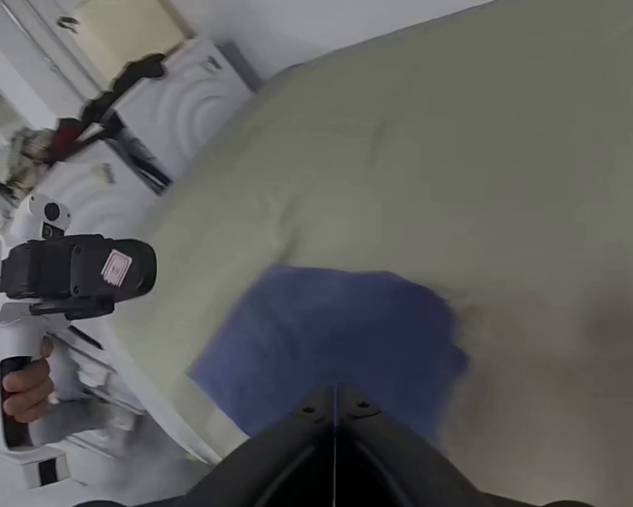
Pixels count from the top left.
camera range to the surface at x=604, y=288: 7.5 in
the surface at x=306, y=121/the surface at x=155, y=11 farther from lens: the surface at x=155, y=11
farther of the surface at x=486, y=30 and the surface at x=127, y=478: the surface at x=127, y=478
the surface at x=547, y=358 vs the surface at x=50, y=421 nearer: the surface at x=547, y=358
dist the surface at x=50, y=421 to the surface at x=486, y=30: 65.4 in
